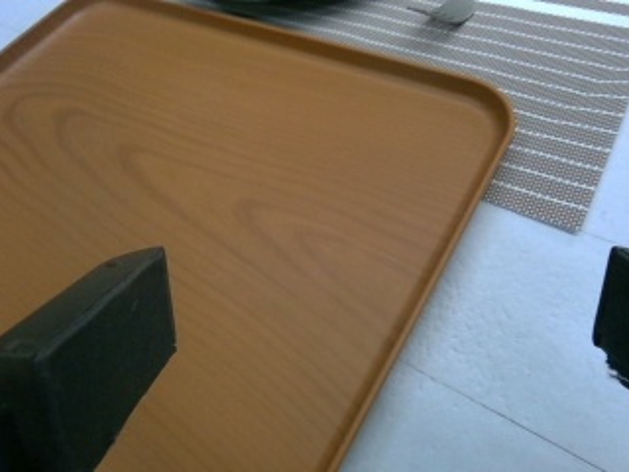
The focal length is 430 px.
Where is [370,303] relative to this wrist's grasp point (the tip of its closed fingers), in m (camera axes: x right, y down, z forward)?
(0.009, 0.024, 0.079)

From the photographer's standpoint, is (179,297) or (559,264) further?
(179,297)

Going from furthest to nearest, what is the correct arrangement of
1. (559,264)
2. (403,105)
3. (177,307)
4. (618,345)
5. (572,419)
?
(403,105), (177,307), (559,264), (572,419), (618,345)

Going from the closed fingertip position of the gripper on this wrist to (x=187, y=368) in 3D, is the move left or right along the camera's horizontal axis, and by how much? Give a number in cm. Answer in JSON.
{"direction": "left", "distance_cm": 7.3}

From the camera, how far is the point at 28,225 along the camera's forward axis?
10.29 inches

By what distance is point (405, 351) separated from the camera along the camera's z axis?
18.0cm

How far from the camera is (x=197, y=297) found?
212mm

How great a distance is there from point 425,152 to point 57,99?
10.50 inches

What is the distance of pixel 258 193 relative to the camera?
236 millimetres

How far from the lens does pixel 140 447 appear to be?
18.2cm

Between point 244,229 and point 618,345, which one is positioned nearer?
point 618,345

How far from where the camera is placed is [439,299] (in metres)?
0.188

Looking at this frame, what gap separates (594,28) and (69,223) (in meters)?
0.334

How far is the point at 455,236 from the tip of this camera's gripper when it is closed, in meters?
0.089

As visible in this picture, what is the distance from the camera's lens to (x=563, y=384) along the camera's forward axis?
0.527 ft

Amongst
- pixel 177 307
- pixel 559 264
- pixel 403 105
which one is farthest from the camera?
pixel 403 105

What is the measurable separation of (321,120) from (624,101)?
167mm

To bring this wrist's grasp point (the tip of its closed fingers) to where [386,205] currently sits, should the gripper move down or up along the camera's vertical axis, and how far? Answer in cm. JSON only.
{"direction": "up", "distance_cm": 2.2}

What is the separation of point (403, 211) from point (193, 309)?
0.113 m

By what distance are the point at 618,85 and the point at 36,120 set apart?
37.3cm

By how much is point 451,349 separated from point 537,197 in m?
0.088

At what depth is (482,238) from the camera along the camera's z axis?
19.8 cm

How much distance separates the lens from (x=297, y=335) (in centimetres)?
19.1

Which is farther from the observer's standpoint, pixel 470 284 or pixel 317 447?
pixel 470 284

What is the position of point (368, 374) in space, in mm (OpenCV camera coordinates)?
(23, 57, 175)

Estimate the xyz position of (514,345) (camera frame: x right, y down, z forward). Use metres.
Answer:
(0.083, 0.045, 0.172)

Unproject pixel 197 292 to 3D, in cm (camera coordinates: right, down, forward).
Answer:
(-5.7, 2.7, 21.4)
